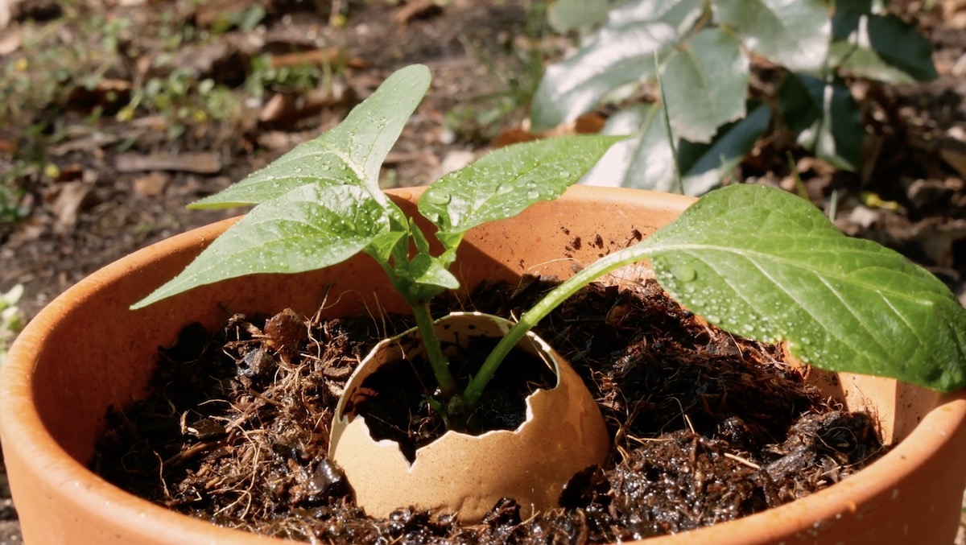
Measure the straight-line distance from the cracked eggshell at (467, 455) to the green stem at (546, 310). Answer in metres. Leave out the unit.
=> 0.026
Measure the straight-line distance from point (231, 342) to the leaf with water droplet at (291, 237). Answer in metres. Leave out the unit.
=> 0.062
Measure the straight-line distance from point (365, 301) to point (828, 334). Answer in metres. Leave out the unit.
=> 0.112
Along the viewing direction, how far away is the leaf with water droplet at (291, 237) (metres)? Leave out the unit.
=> 0.233
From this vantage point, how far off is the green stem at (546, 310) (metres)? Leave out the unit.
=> 0.241
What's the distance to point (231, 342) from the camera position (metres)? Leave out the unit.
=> 0.289
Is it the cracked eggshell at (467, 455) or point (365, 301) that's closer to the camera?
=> cracked eggshell at (467, 455)
